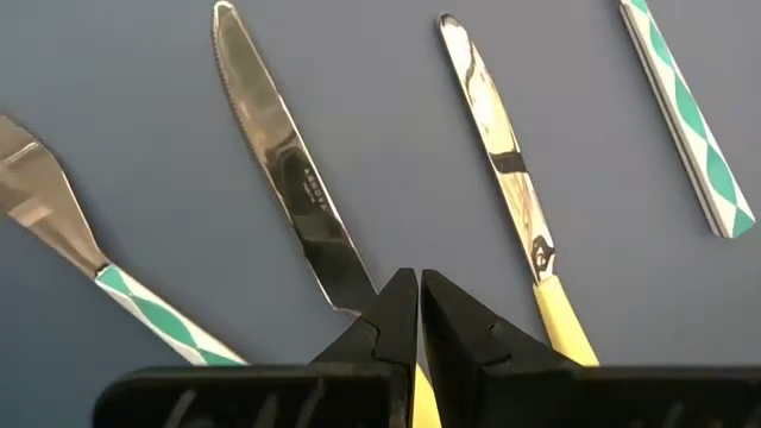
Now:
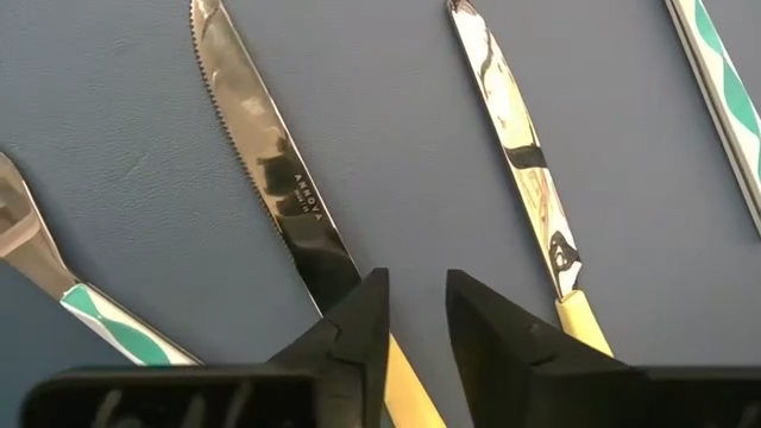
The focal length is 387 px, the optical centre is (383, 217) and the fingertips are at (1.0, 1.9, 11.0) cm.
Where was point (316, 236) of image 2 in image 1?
[320, 230]
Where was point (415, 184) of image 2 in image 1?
[408, 182]
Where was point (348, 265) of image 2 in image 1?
[350, 252]
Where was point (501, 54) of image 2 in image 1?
[483, 63]
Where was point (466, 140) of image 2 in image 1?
[454, 144]
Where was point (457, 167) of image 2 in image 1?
[446, 168]
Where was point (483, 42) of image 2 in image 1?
[466, 52]
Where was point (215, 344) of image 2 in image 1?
[228, 321]
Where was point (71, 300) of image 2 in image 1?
[105, 279]
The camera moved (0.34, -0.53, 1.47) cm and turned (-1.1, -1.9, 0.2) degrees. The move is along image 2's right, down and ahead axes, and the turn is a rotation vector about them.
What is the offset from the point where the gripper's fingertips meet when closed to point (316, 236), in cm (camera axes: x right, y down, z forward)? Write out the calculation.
In image 1: (320, 230)
Lens distortion: small
Corrected for the turn = (320, 230) rotated by (1.1, 1.9, -0.2) degrees = (333, 223)
Parallax in x = 333 - 316 = 17 px
Pixels from centre = 333 - 383 = -50 px
Depth = (focal length * move right - pixels from centre * move ahead) / parallax = (387 * 0.34 - (-50) * 1.47) / 17 = (131.58 - (-73.5)) / 17 = 205.08 / 17 = 12.1 cm
Right of the camera = (x - centre x) * depth / focal length = (316 - 383) * 12.1 / 387 = -2.1 cm
Down from the camera = (y - centre y) * depth / focal length = (236 - 217) * 12.1 / 387 = 0.6 cm
From the fingertips = (right, down, depth) - fingertips = (-2.1, 0.6, 12.1) - (1.0, 1.9, 11.0) = (-3.1, -1.3, 1.1) cm
If I closed now, would that point be between the fingertips? no
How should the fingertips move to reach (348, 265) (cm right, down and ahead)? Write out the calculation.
In image 1: (350, 252)
Lens distortion: small
Corrected for the turn = (350, 252) rotated by (1.1, 1.9, -0.2) degrees = (363, 245)
Parallax in y = 245 - 265 = -20 px
Pixels from centre = 245 - 217 = 28 px
Depth = (focal length * move down - pixels from centre * move ahead) / parallax = (387 * (-0.53) - 28 * 1.47) / (-20) = (-205.11 - 41.16) / (-20) = -246.27 / (-20) = 12.3 cm
Right of the camera = (x - centre x) * depth / focal length = (348 - 383) * 12.3 / 387 = -1.1 cm
Down from the camera = (y - centre y) * depth / focal length = (265 - 217) * 12.3 / 387 = 1.5 cm
From the fingertips = (right, down, depth) - fingertips = (-1.1, 1.5, 12.3) - (1.0, 1.9, 11.0) = (-2.1, -0.4, 1.3) cm
If I closed now, would that point be between the fingertips? maybe
